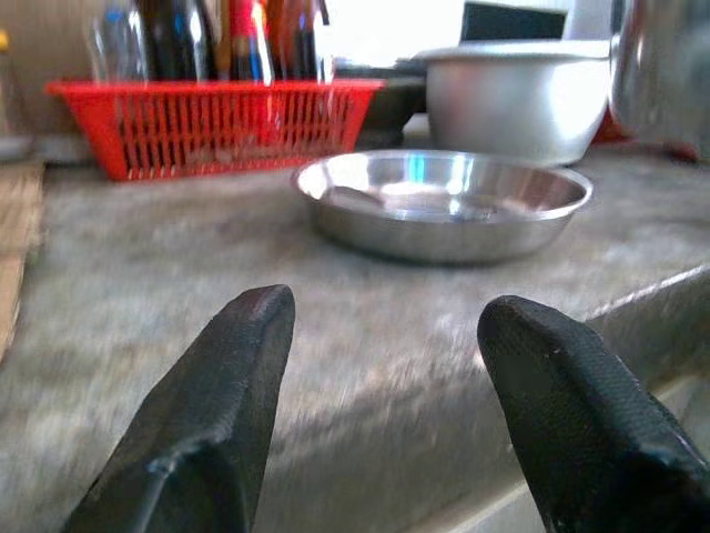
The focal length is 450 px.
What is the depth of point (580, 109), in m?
0.46
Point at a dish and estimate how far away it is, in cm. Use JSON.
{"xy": [444, 200], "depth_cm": 34.1}
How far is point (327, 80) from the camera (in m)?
0.47
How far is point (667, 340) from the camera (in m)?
0.26
